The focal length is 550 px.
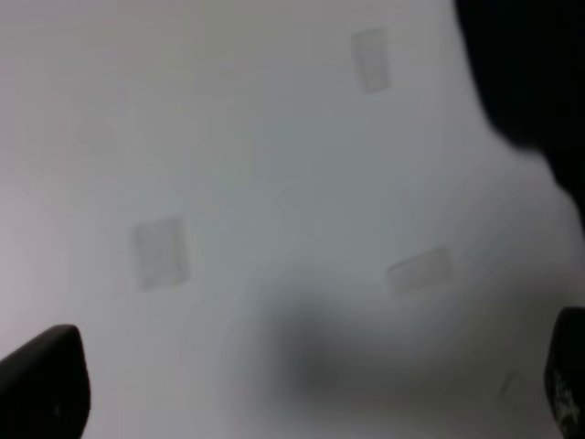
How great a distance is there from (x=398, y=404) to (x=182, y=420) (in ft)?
0.324

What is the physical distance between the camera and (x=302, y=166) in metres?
0.266

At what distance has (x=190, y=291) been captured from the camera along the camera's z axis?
0.253 m

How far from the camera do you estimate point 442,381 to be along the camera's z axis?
0.264 meters

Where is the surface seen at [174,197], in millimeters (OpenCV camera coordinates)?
(-54, -9, 257)

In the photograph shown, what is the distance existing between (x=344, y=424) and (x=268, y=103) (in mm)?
153

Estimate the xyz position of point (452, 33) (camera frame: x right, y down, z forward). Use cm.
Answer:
(8.0, -9.2, 28.1)

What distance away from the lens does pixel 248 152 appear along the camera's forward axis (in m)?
0.264

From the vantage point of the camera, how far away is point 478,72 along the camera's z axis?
0.923ft

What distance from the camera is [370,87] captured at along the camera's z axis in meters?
0.273

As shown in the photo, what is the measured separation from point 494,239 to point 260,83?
0.136m

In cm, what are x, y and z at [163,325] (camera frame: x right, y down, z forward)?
(-5.8, 4.9, 25.0)

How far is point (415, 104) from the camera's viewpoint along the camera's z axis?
0.275 meters

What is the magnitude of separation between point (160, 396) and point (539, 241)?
0.638ft

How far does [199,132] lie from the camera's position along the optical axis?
0.262m

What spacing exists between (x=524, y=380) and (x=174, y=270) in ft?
0.571

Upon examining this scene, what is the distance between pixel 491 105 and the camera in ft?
0.921

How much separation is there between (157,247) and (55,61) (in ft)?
0.319
